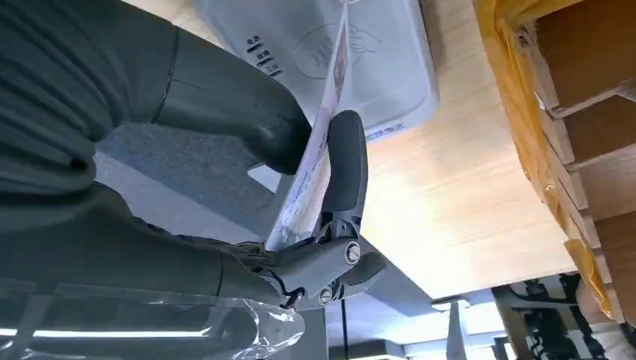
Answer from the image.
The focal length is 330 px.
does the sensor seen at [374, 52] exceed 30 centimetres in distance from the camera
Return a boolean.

false

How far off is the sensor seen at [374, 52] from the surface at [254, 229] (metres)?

1.799 metres

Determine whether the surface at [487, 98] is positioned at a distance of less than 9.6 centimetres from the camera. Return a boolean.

false

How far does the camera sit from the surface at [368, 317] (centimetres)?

366.5 centimetres

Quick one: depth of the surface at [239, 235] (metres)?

1.918 metres

